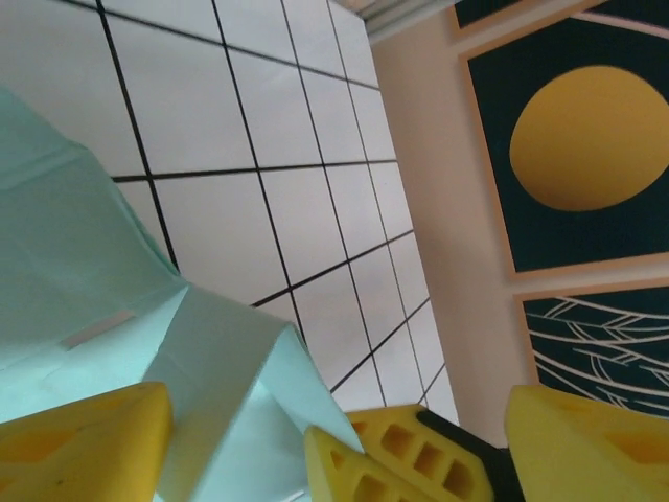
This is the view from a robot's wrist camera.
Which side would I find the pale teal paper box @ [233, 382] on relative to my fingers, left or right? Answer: Left
